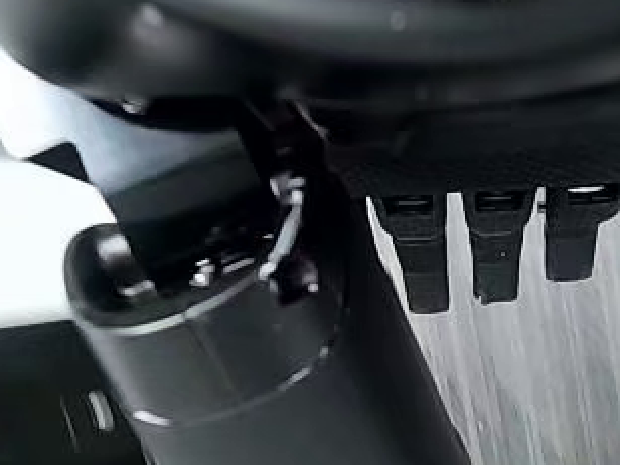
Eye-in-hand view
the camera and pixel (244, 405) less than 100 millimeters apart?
yes
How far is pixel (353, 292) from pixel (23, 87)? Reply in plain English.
I get 35 millimeters.
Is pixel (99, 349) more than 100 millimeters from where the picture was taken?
no
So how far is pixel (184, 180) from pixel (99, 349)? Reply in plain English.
Best guess: 20 millimeters.
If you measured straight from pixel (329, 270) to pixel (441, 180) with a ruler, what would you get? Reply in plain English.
It's about 20 millimeters.
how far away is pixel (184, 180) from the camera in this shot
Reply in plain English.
Depth: 63 millimeters.
